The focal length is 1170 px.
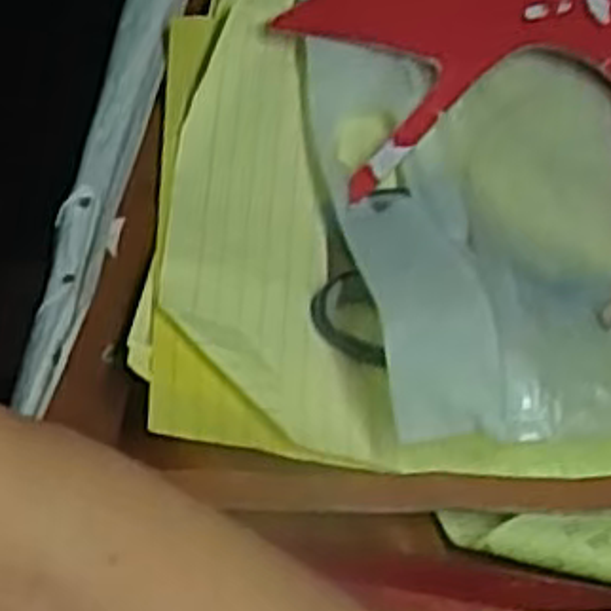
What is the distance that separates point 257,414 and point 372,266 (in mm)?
79

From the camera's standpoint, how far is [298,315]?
1.541 ft

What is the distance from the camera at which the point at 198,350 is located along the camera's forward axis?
437 millimetres

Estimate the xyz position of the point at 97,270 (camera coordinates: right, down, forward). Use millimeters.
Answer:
(-84, -14, 468)

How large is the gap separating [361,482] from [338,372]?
48 millimetres

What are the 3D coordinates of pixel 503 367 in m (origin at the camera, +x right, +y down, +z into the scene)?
(0.069, 0.023, 0.430)

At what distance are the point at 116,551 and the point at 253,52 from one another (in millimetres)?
325

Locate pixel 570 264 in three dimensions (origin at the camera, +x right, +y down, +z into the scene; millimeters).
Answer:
(103, -15, 488)

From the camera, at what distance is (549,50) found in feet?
1.784

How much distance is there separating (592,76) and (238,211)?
17.1 centimetres

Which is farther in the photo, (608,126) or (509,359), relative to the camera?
(608,126)

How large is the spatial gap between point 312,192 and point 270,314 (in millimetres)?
63

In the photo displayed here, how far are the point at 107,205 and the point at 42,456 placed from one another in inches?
9.67

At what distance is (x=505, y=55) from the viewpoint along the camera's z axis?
1.783 feet

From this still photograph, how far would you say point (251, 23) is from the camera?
1.756 ft

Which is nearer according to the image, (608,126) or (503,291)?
(503,291)

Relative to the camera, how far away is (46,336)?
0.451 meters

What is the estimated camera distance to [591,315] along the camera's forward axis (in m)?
0.472

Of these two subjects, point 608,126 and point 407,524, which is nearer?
point 407,524

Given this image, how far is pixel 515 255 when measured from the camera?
0.482 m

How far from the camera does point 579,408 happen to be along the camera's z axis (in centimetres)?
43.6

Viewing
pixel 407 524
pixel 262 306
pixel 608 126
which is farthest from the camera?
pixel 608 126

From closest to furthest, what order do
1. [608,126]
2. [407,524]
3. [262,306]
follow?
[407,524] → [262,306] → [608,126]
